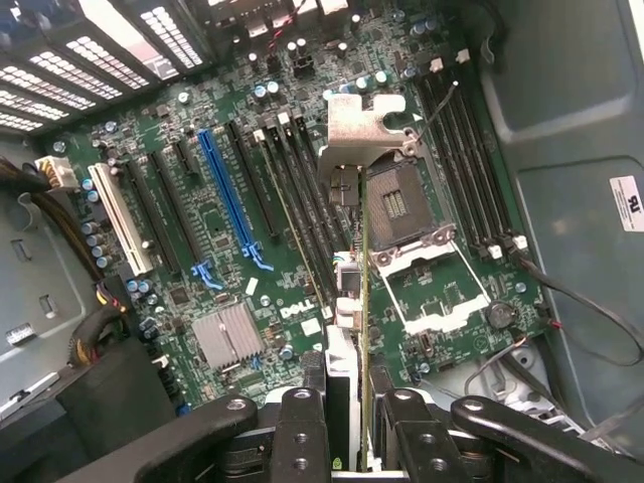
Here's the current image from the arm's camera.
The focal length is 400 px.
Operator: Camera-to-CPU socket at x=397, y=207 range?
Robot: approximately 30.6 cm
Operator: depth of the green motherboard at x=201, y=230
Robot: approximately 30.5 cm
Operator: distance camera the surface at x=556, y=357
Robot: approximately 33.7 cm
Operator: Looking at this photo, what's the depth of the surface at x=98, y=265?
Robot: approximately 30.0 cm
